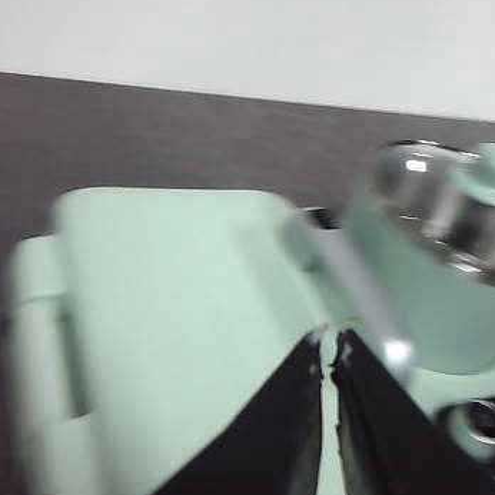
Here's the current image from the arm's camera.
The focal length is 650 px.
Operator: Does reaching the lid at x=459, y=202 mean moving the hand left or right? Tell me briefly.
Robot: With respect to the fingers, the lid at x=459, y=202 is located on the right.
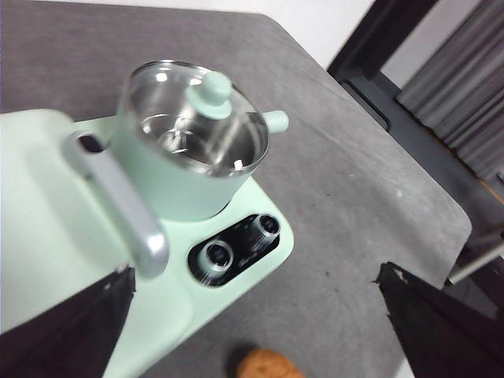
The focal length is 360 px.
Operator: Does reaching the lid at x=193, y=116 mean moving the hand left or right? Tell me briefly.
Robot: With respect to the fingers, the lid at x=193, y=116 is located on the left.
